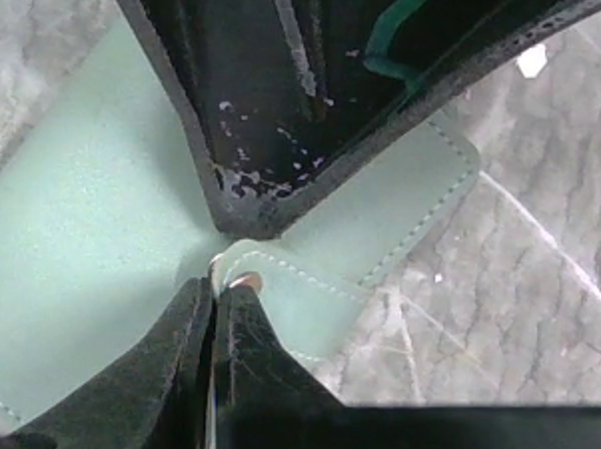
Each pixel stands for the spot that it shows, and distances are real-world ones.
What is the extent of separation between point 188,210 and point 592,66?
0.101 metres

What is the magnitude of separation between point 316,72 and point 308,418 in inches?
3.29

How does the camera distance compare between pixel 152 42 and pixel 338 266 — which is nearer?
pixel 152 42

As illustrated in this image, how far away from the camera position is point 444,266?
0.631ft

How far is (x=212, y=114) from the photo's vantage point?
12.8 cm

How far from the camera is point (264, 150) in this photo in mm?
129

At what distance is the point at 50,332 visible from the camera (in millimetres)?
165

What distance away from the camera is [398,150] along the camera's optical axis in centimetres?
16.0

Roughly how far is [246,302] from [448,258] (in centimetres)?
7.2

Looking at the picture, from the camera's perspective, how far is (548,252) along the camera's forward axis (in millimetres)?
196

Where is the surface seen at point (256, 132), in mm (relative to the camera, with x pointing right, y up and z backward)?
(-7, 15, -127)

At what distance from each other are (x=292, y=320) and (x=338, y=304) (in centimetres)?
1.0

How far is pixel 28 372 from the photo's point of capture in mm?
166

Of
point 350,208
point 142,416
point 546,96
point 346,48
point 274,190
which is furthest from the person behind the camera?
point 546,96

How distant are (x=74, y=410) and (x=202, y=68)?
58 millimetres

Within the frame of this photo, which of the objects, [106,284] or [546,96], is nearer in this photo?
[106,284]

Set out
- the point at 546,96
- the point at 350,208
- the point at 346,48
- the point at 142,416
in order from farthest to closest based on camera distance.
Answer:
the point at 546,96
the point at 350,208
the point at 346,48
the point at 142,416

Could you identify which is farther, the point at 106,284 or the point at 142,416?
the point at 106,284

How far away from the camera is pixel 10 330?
0.538 ft

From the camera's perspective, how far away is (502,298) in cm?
19.7

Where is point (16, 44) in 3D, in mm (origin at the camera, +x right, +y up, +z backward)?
(-61, 39, -164)

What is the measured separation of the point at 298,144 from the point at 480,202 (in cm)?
7.8

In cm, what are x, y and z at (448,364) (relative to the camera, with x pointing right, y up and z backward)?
(3.6, -3.4, -19.8)
